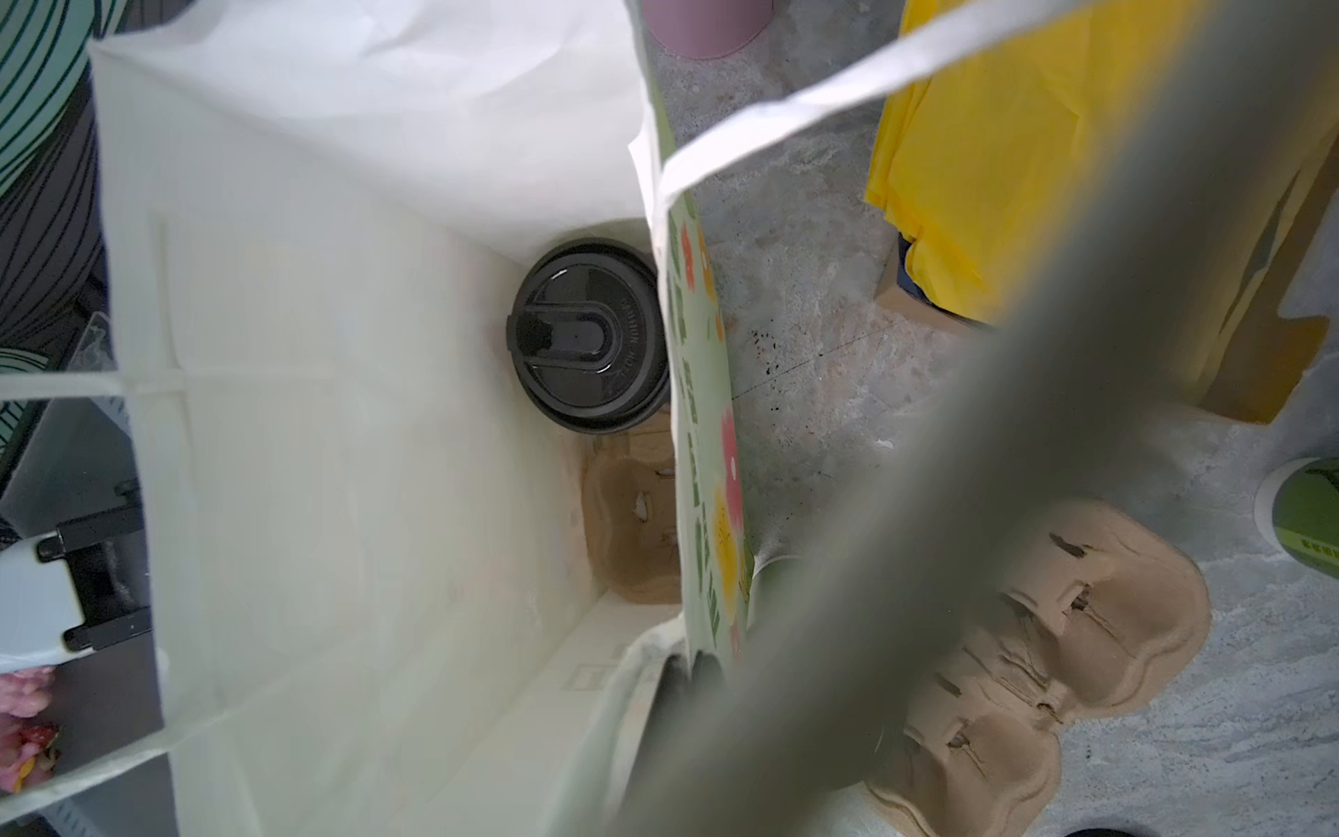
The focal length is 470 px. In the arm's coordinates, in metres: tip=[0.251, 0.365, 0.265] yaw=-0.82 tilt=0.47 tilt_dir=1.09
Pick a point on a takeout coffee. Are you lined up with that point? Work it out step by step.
Takeout coffee: pixel (587, 336)
Where the gripper would land: (695, 638)
Error right in the image ≈ -0.061 m
Error up in the image ≈ 0.079 m
Image right, in the arm's axes = (cos(yaw), sin(yaw)) = (cos(-0.82), sin(-0.82)) = (0.682, -0.731)
Image up, in the arm's axes = (-sin(yaw), cos(yaw)) = (0.731, 0.682)
Move = error right * image right + error up * image up = -0.061 * (0.682, -0.731) + 0.079 * (0.731, 0.682) = (0.016, 0.098) m
Goal = tip + move = (0.251, 0.365) + (0.016, 0.098) = (0.267, 0.463) m
Length of the move = sqrt(0.016^2 + 0.098^2) = 0.099 m
Lined up (within 0.02 m)? 0.099 >= 0.02, so no
